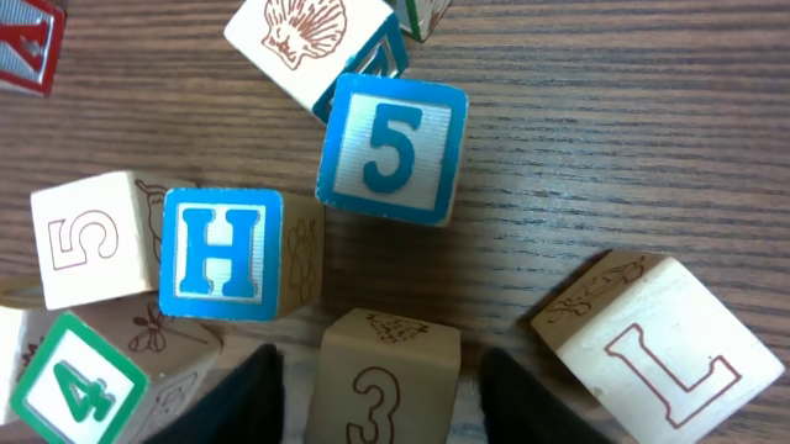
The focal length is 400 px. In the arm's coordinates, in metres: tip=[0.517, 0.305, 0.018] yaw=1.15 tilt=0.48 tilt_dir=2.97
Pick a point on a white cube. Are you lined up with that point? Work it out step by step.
White cube: at (96, 215)
Going straight down, the gripper lands at: (390, 367)
Gap right in the picture ≈ -0.073 m
Gap up in the picture ≈ 0.035 m
Picture right, in the arm's axes = (cos(yaw), sin(yaw)) = (cos(1.15), sin(1.15)) = (0.408, 0.913)
Picture up, in the arm's axes = (-sin(yaw), cos(yaw)) = (-0.913, 0.408)
Move = gap right * picture right + gap up * picture up = -0.073 * (0.408, 0.913) + 0.035 * (-0.913, 0.408) = (-0.062, -0.052) m
Goal = tip + move = (0.517, 0.305) + (-0.062, -0.052) = (0.455, 0.253) m
Distance to move = sqrt((-0.062)^2 + (-0.052)^2) = 0.081 m
Lined up (within 0.02 m)? 0.081 >= 0.02, so no
